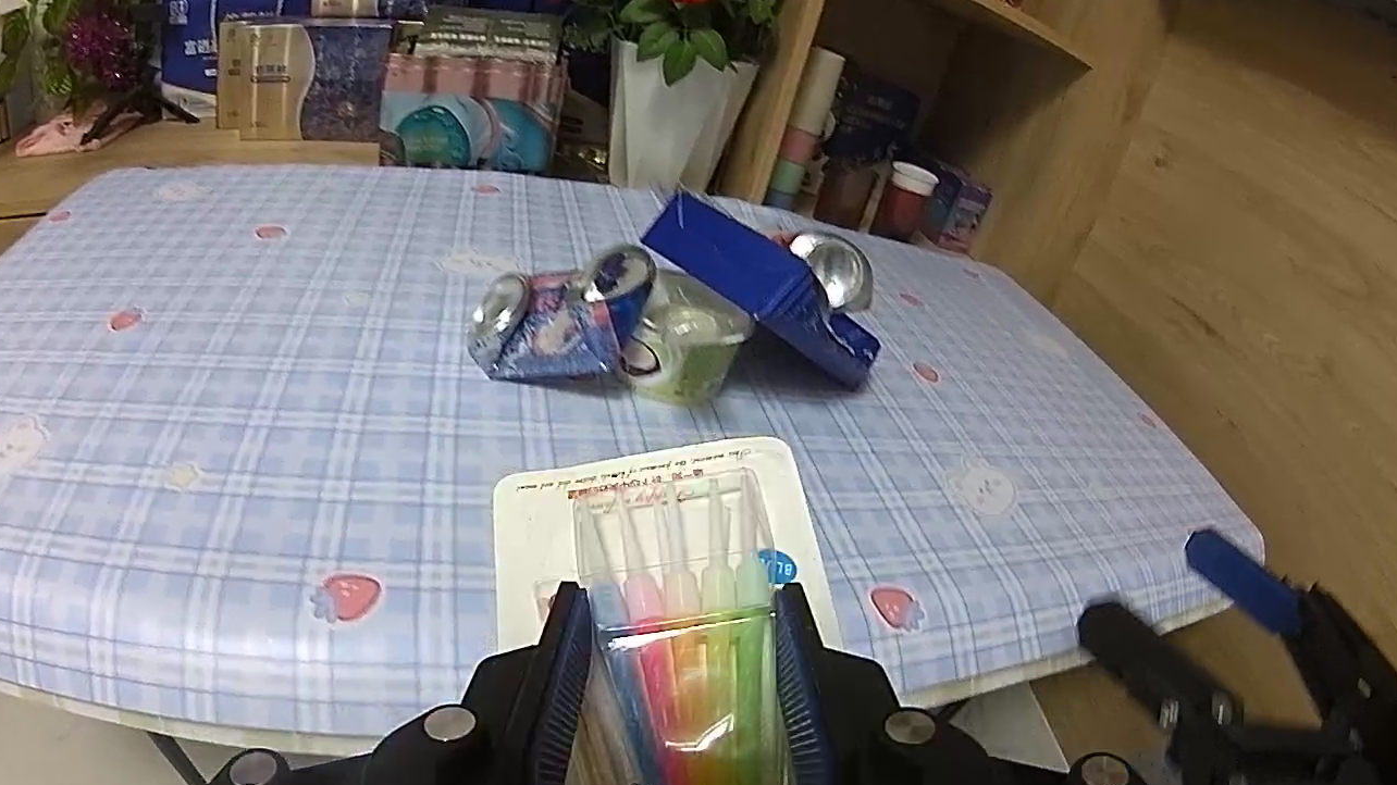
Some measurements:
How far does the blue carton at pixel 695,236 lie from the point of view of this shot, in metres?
0.395 metres.
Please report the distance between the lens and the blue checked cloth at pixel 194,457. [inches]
10.8 inches.
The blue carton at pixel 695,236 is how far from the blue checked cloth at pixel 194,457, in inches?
12.2 inches.
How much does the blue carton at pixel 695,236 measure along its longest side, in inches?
6.9 inches.
